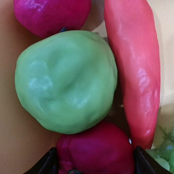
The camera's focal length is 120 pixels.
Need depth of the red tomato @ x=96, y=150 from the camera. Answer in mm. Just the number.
76
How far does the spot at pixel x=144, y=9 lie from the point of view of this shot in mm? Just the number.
70
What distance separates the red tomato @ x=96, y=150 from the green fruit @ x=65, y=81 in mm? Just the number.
50
